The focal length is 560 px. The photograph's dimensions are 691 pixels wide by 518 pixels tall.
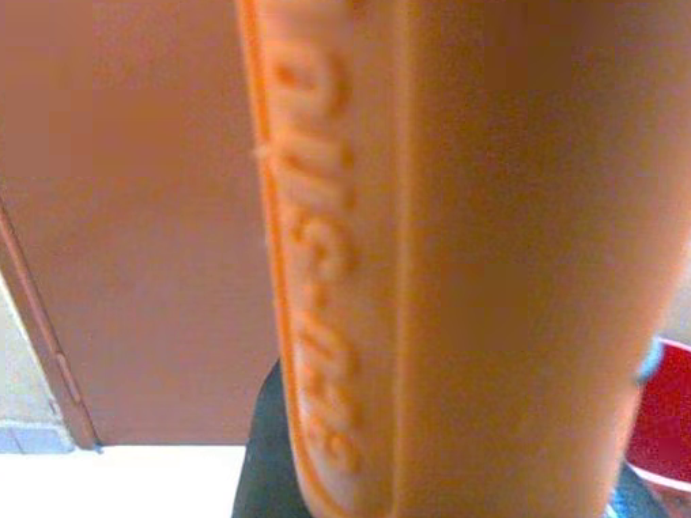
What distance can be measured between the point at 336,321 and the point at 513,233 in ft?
0.075

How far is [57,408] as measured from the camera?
1.036 metres

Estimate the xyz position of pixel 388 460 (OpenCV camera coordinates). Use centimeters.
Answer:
(0.5, 2.4, 6.6)

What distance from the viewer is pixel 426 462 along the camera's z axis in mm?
64

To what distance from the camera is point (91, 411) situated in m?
1.051

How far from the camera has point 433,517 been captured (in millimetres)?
67

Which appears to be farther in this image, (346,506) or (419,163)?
(346,506)

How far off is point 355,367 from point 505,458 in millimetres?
19

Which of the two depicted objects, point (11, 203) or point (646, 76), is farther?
point (11, 203)

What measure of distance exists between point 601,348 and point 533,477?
0.69 inches

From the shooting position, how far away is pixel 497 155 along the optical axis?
48 millimetres

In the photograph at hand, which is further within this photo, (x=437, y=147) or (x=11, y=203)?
(x=11, y=203)

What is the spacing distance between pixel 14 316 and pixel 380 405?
39.54 inches

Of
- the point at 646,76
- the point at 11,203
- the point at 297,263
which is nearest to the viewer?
the point at 646,76

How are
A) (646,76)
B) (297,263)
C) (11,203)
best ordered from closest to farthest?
(646,76)
(297,263)
(11,203)

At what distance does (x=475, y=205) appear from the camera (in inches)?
1.97

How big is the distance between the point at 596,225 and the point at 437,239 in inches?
0.57

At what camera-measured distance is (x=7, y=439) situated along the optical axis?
1012mm

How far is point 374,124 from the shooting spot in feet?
0.167

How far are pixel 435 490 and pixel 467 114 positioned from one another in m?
0.044

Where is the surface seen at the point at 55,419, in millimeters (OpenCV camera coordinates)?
(-550, 303, 1060)

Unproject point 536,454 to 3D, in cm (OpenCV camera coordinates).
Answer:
(2.1, 2.1, 6.1)

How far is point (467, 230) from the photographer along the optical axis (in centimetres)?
5.1
